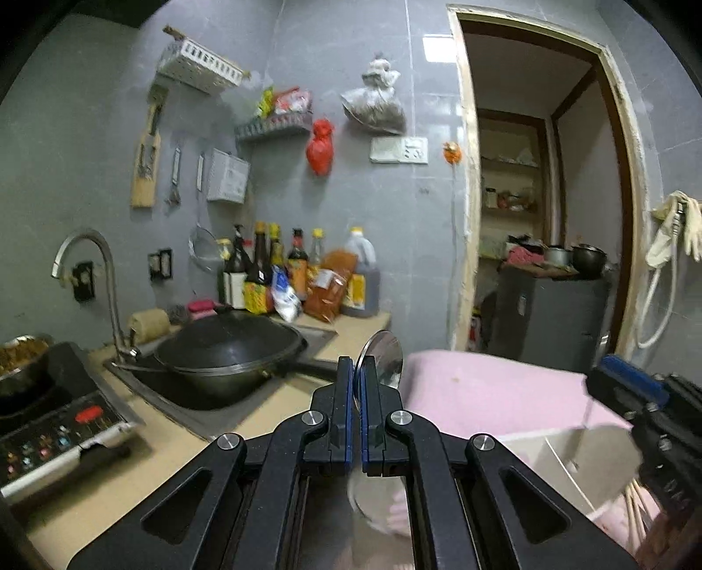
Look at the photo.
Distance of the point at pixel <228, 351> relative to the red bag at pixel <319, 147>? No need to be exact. 634 mm.
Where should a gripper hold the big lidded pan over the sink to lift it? By its long dark handle.
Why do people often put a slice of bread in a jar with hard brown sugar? The sugar takes up moisture from the bread and becomes soft again.
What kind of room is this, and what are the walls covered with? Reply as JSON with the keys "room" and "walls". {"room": "kitchen", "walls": "grey tiles"}
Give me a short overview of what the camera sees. A compact room for cooking has a beige counter with a sink, a cooktop and a row of bottles in the corner. Utensils, baskets and bags hang on the wall above, and an opening on the right leads to a space with shelves. A black gripper reaches in from the bottom of the view.
